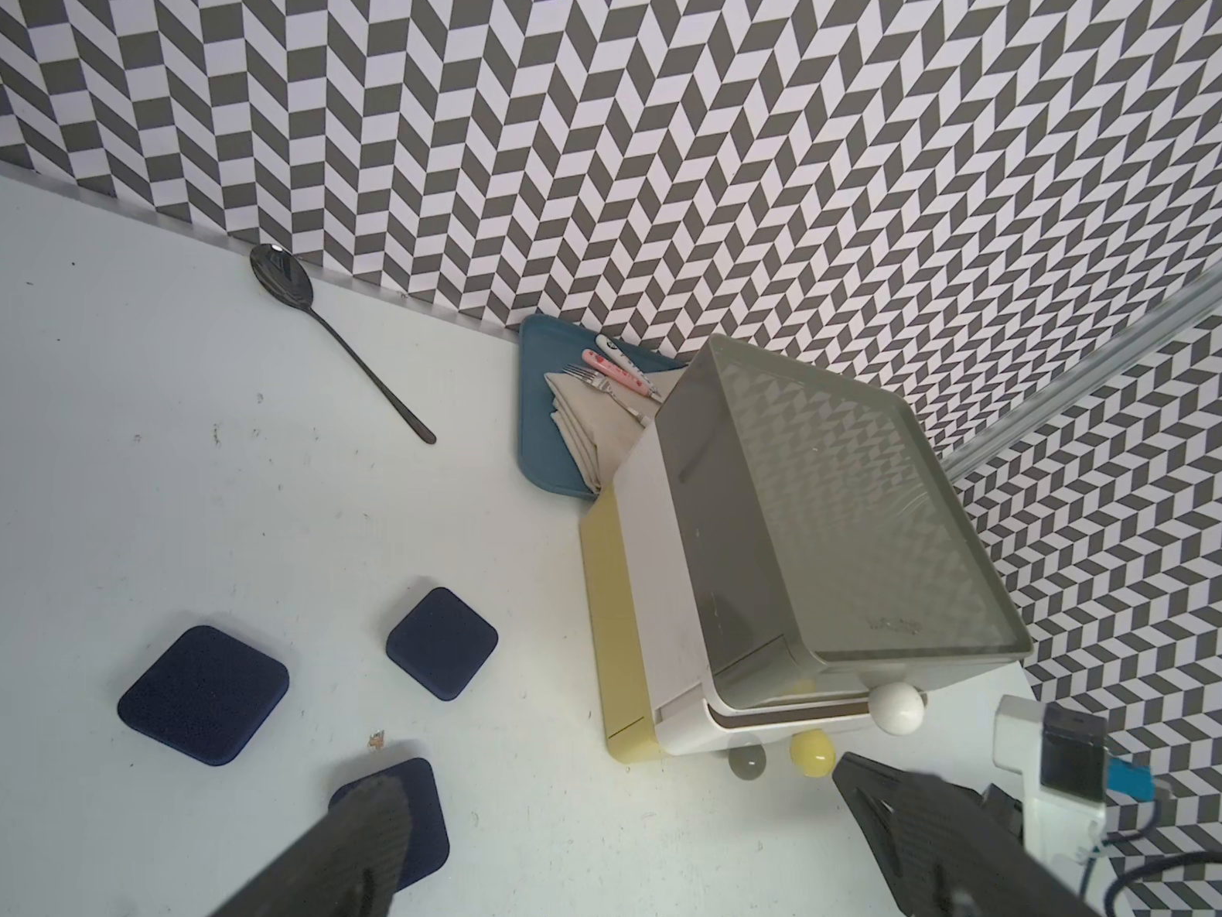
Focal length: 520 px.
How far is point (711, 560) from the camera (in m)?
0.301
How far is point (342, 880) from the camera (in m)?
0.072
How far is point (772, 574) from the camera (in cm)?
26.2
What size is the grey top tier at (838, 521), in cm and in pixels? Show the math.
Actual size ≈ 19.8 cm
Opposite edges: (800, 363), (877, 683)
Size in the image = √((877 − 800)² + (683 − 363)²) = 329 px
